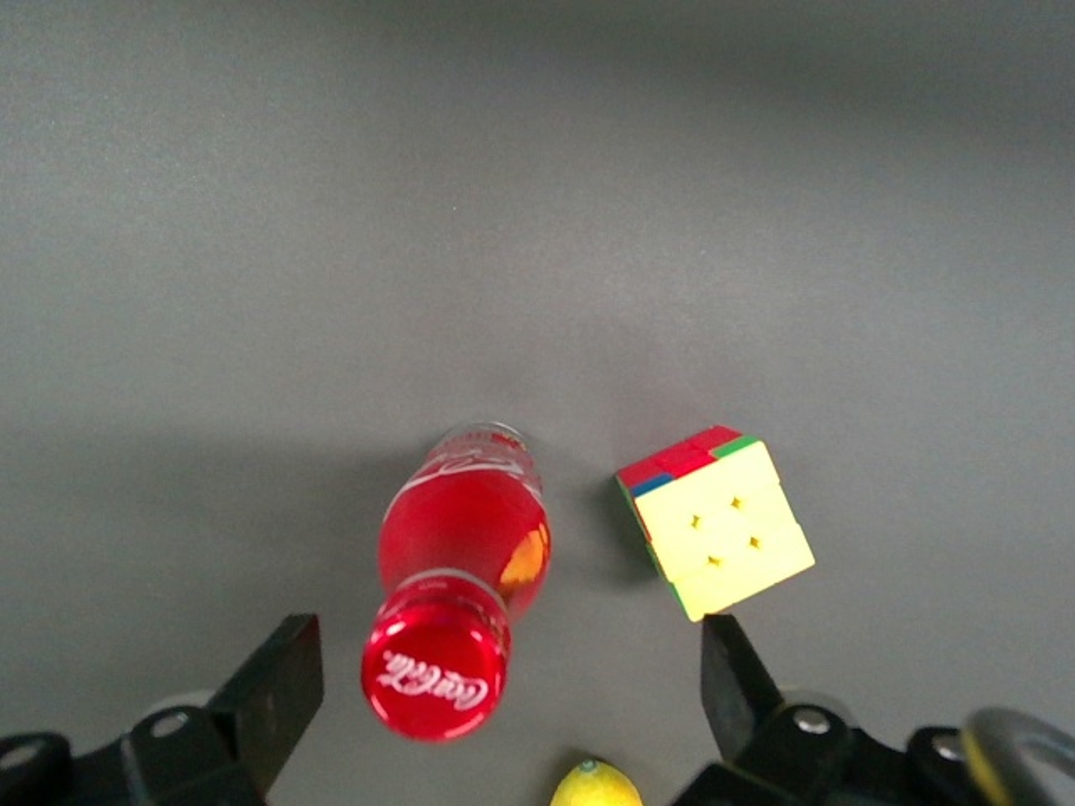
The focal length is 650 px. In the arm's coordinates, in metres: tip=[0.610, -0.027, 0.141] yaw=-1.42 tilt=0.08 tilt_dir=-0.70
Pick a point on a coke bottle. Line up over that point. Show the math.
Coke bottle: at (454, 598)
Spot straight below the gripper: (504, 625)
Gap right in the picture ~ -0.010 m
Gap up in the picture ~ 0.017 m
Picture right, in the arm's axes = (cos(yaw), sin(yaw)) = (cos(-1.42), sin(-1.42)) = (0.150, -0.989)
Picture up, in the arm's axes = (-sin(yaw), cos(yaw)) = (0.989, 0.150)
Move = gap right * picture right + gap up * picture up = -0.010 * (0.150, -0.989) + 0.017 * (0.989, 0.150) = (0.015, 0.012) m
Target = tip + move = (0.610, -0.027) + (0.015, 0.012) = (0.625, -0.015) m
Distance to move = sqrt(0.015**2 + 0.012**2) = 0.019 m
Lined up before moving (within 0.02 m)? 0.019 < 0.02, so yes
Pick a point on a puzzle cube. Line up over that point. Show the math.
Puzzle cube: at (716, 521)
Spot straight below the gripper: (504, 625)
Gap right in the picture ~ 0.082 m
Gap up in the picture ~ -0.001 m
Picture right, in the arm's axes = (cos(yaw), sin(yaw)) = (cos(-1.42), sin(-1.42)) = (0.150, -0.989)
Picture up, in the arm's axes = (-sin(yaw), cos(yaw)) = (0.989, 0.150)
Move = gap right * picture right + gap up * picture up = 0.082 * (0.150, -0.989) + (-0.001) * (0.989, 0.150) = (0.011, -0.081) m
Target = tip + move = (0.610, -0.027) + (0.011, -0.081) = (0.621, -0.108) m
Distance to move = sqrt(0.011**2 + (-0.081)**2) = 0.082 m
Lined up before moving (within 0.02 m)? 0.082 >= 0.02, so no
